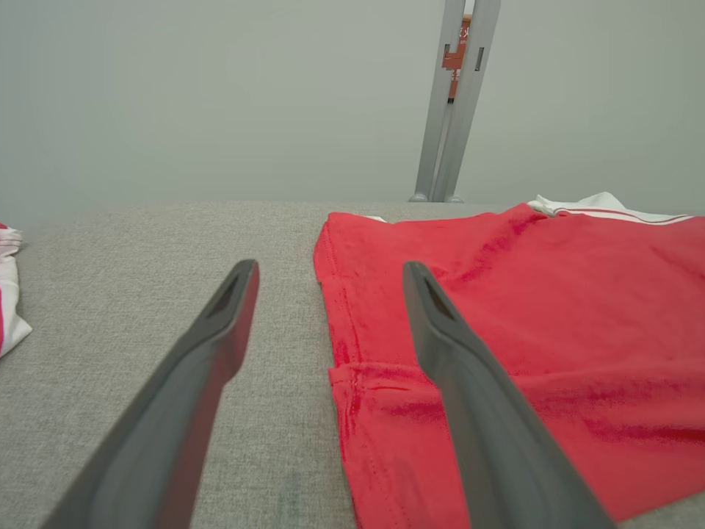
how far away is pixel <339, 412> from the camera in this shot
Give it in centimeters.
~17.0 cm
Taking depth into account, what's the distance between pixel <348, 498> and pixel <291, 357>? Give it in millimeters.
~79 mm
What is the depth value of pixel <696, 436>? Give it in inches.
~7.1 in
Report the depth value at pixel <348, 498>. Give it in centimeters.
~15.7 cm
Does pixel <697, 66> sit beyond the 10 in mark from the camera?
Yes
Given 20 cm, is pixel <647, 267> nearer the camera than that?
No
